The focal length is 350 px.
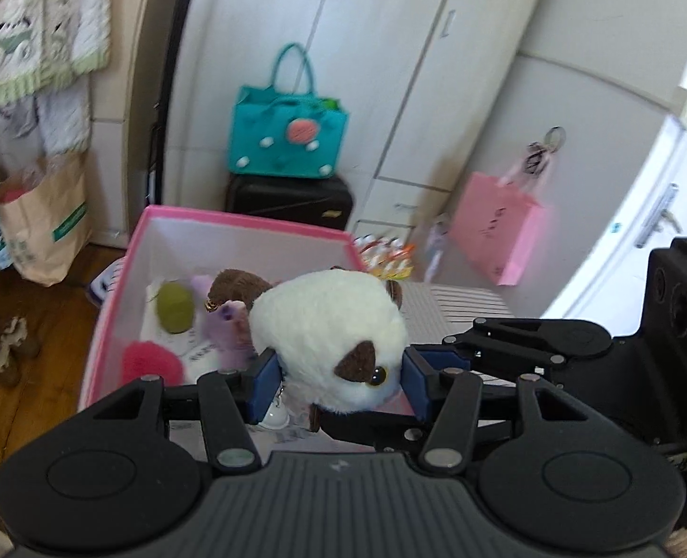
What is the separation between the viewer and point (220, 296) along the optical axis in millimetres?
226

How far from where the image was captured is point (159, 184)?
988 mm

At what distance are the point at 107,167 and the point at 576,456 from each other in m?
1.331

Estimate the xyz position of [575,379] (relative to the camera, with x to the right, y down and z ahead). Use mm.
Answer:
(108, 47, 134)

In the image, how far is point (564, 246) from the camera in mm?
835

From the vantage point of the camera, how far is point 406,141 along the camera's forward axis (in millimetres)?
1139

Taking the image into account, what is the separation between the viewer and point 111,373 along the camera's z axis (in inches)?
7.42

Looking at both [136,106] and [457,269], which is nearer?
[136,106]

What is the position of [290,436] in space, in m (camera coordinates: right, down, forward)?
(-0.041, 0.124, 0.257)

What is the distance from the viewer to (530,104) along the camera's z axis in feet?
3.171

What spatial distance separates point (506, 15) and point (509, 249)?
0.818 meters

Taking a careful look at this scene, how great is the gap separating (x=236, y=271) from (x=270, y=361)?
0.109m

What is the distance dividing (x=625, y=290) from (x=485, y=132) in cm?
76.5

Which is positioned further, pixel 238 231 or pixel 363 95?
pixel 363 95

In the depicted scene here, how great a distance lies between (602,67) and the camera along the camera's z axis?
66.3 centimetres

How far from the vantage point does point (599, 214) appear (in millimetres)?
725

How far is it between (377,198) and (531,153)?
0.583 meters

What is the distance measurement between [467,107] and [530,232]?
52.1 centimetres

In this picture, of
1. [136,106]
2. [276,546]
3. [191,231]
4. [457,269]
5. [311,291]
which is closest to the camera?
[276,546]

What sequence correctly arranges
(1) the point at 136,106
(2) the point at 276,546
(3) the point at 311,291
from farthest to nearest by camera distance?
1. (1) the point at 136,106
2. (3) the point at 311,291
3. (2) the point at 276,546

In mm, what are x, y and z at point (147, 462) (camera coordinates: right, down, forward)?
(-37, 35, 52)

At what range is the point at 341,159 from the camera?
3.698 ft

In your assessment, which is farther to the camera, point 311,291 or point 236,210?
point 236,210
